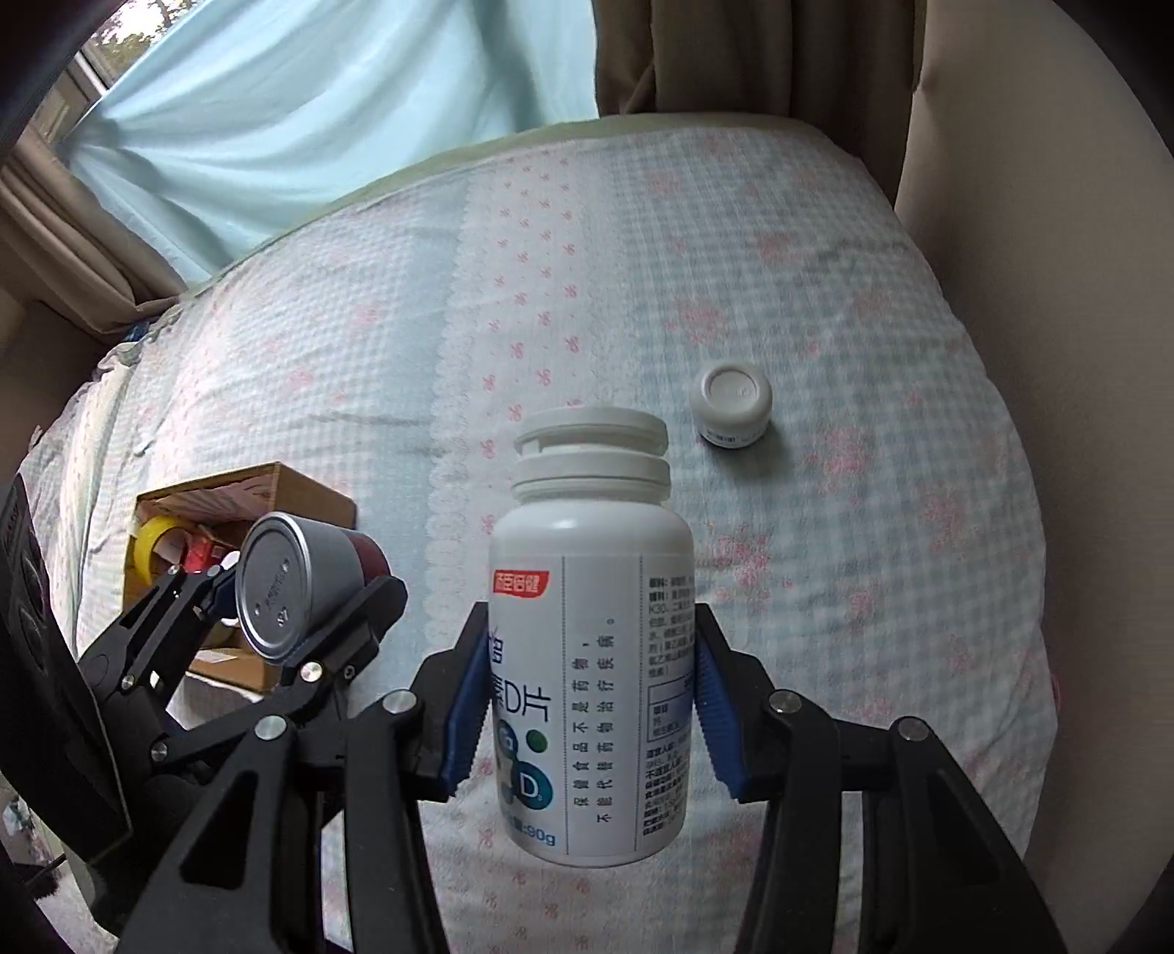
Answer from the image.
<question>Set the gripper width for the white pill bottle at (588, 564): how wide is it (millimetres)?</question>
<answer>44mm</answer>
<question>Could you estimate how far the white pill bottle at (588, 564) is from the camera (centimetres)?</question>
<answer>8.4cm</answer>
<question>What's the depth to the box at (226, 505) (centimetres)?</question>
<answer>33.9cm</answer>
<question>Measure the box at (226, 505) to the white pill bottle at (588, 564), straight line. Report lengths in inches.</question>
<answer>17.2in</answer>
